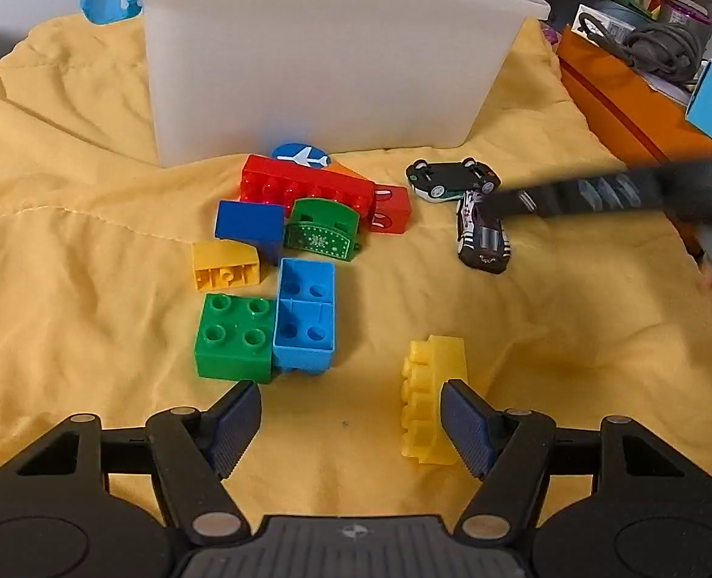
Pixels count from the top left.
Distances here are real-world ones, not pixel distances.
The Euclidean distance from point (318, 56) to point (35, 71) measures 0.263 meters.
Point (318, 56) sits 0.225 meters from the camera.
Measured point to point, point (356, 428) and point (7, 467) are 0.129 meters apart.
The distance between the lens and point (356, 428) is 0.171 meters.
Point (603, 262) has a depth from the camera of 0.265 meters.
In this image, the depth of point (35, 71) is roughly 0.281 meters.
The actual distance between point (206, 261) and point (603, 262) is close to 0.238 meters.
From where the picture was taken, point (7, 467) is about 0.062 meters away.
